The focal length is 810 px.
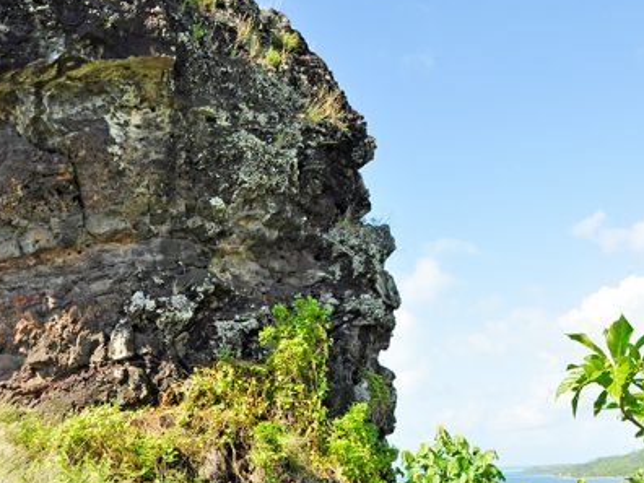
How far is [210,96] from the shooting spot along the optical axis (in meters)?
10.1

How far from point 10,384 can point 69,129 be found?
9.59ft

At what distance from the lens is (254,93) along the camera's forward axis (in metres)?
10.5

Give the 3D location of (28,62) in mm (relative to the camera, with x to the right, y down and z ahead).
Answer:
(-3316, -2022, 9118)

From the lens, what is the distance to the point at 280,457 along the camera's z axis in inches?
319

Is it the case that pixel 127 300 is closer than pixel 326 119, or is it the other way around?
pixel 127 300

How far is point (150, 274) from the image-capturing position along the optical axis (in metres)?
9.32

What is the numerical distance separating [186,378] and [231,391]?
23.6 inches

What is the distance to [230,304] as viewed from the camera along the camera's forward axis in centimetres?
956

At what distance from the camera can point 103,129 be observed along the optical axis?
30.9 ft

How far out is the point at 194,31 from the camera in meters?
10.2

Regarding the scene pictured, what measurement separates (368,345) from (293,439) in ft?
7.01

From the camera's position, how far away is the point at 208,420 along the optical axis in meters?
8.37

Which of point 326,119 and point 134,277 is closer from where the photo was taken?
point 134,277

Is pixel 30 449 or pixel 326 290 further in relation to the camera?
pixel 326 290

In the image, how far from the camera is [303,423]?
8617mm

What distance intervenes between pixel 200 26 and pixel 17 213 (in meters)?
3.32

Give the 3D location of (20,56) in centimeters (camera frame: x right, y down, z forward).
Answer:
(-340, -209, 911)

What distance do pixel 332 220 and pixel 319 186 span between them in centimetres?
51

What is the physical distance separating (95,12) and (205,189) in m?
2.42

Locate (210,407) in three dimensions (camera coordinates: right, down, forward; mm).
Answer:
(-1165, 1732, 8594)
